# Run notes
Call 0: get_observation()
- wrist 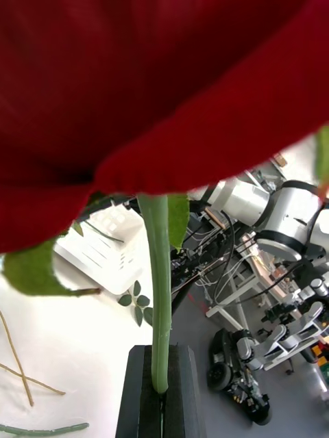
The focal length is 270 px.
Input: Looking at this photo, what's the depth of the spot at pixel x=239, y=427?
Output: Roughly 1.95 meters.
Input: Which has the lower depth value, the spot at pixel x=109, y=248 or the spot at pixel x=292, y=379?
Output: The spot at pixel x=109, y=248.
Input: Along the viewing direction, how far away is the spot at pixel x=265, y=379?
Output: Roughly 2.82 meters.
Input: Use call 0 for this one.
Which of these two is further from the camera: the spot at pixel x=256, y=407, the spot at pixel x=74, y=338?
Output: The spot at pixel x=256, y=407.
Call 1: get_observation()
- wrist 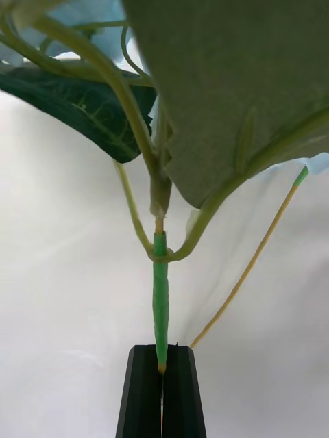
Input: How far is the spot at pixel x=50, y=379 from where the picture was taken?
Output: Roughly 0.19 meters.
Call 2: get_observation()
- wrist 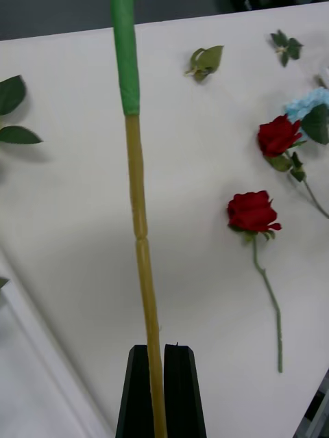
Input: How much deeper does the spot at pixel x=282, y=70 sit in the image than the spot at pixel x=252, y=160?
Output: Roughly 0.14 meters.
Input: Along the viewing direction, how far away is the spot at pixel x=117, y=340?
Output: Roughly 0.33 meters.
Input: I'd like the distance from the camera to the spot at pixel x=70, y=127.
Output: Roughly 0.38 meters.
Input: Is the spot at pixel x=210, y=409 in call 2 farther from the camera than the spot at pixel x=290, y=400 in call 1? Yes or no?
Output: Yes.
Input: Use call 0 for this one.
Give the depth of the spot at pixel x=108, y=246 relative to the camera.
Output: Roughly 0.79 meters.
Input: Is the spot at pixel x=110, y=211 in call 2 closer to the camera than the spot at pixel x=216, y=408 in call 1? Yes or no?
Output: No.
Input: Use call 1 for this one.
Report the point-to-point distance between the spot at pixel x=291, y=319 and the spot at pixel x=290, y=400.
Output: Roughly 0.07 meters.
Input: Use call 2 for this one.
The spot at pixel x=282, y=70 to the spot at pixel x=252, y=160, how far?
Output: Roughly 0.32 meters.
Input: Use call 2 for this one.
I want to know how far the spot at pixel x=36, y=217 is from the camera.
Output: Roughly 0.33 meters.
